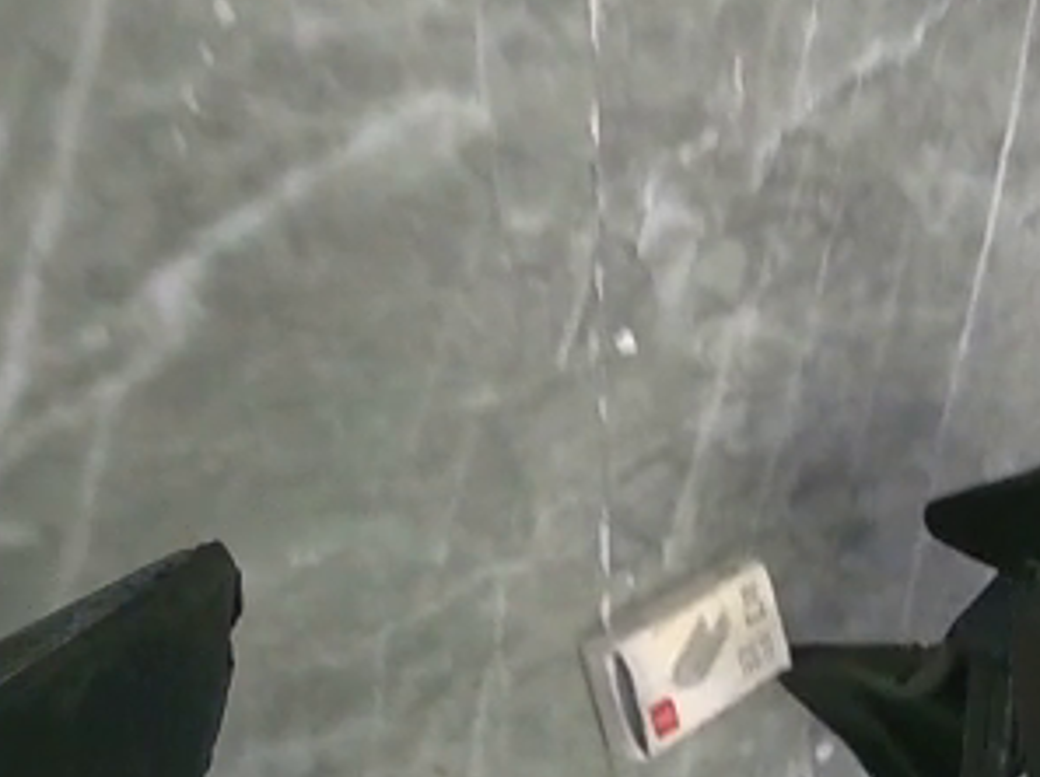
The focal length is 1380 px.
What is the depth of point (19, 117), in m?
0.254
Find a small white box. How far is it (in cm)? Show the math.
Location: (681, 656)
Endpoints: (664, 597), (712, 720)
Apparent size = √((712 - 664)² + (720 - 597)²) = 132 px
Actual size ≈ 3.7 cm
Depth = focal length · actual size / apparent size = 1380 · 3.7 / 132 = 38.7 cm
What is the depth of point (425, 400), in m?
0.316
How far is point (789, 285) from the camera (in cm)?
40.3
